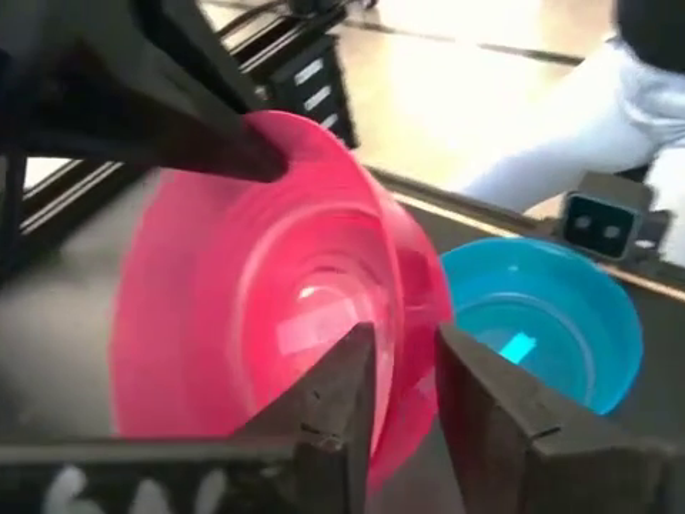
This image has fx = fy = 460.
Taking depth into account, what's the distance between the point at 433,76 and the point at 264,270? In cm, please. 210
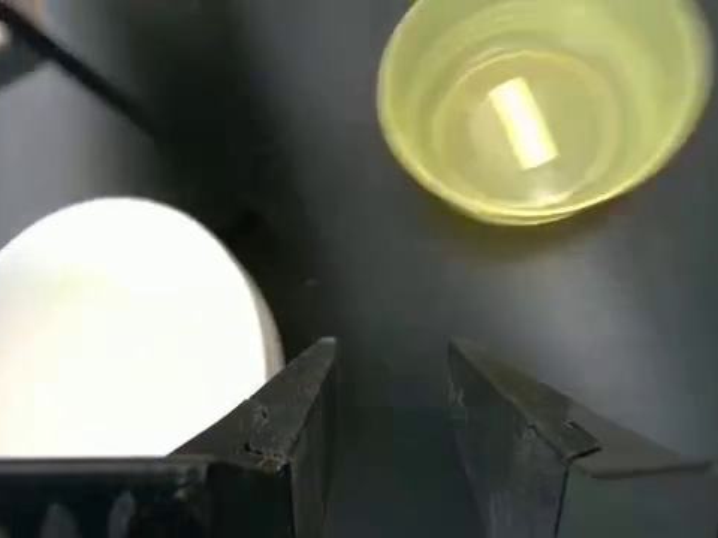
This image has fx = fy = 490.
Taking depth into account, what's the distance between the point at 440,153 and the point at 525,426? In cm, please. 18
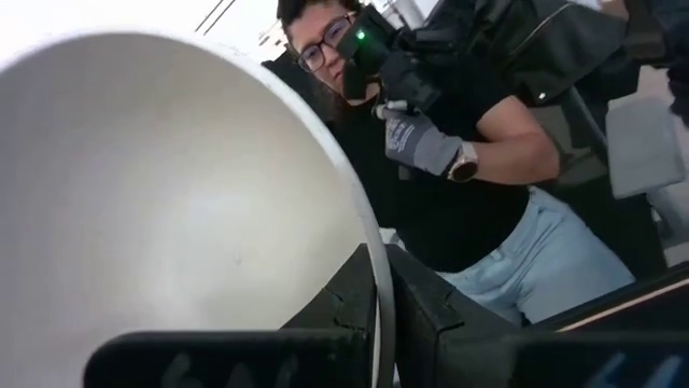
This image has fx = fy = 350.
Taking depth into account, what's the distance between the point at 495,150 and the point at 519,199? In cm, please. 23
